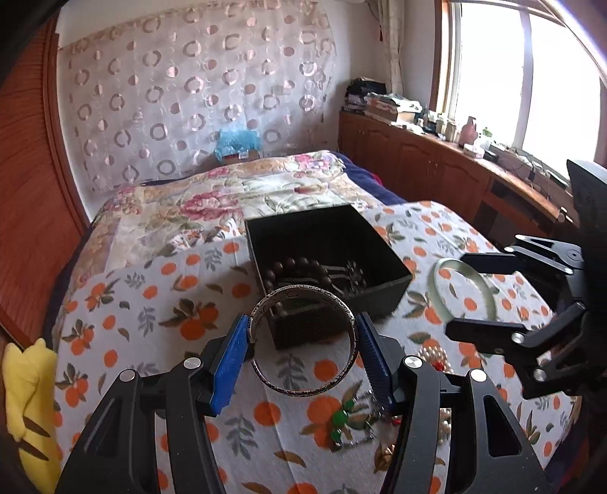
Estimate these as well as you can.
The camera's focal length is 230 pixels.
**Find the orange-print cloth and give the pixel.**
(151, 304)

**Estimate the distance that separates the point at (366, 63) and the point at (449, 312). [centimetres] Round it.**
Approx. 244 centimetres.

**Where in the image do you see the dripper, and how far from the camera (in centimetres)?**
No dripper in view.

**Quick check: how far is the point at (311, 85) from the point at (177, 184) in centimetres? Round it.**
Approx. 141 centimetres.

